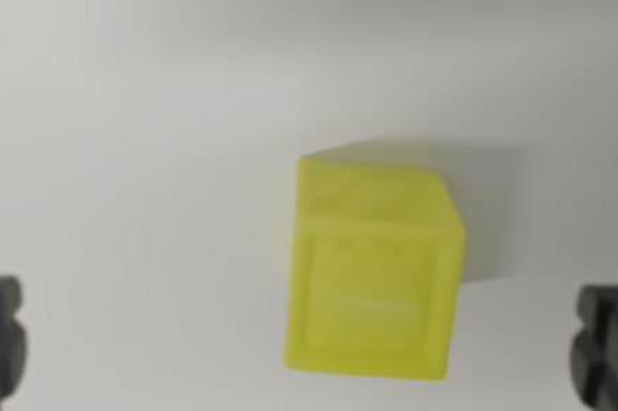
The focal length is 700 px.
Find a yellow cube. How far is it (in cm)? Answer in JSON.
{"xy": [379, 229], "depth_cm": 22.1}
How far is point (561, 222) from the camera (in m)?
0.275
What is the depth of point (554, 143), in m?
0.266
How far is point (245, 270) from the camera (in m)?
0.283
